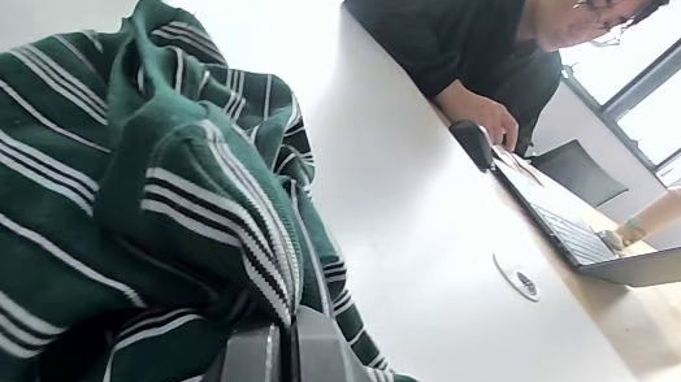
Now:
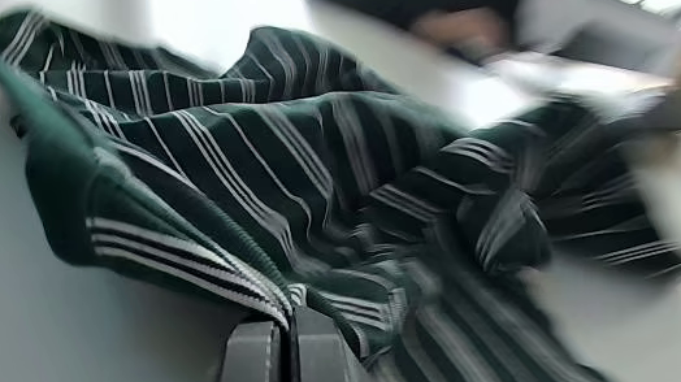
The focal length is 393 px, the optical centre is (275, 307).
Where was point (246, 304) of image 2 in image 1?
on the gripper
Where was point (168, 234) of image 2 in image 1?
moved
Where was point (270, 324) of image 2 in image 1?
on the gripper
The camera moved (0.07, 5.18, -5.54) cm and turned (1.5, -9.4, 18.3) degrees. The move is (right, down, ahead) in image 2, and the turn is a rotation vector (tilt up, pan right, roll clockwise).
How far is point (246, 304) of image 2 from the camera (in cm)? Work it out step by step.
In image 1: it moves with the camera, so can't triangulate
Depth ≈ 8.8 cm
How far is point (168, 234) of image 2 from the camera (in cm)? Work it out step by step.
In image 1: it moved, so can't triangulate
Depth ≈ 9.0 cm
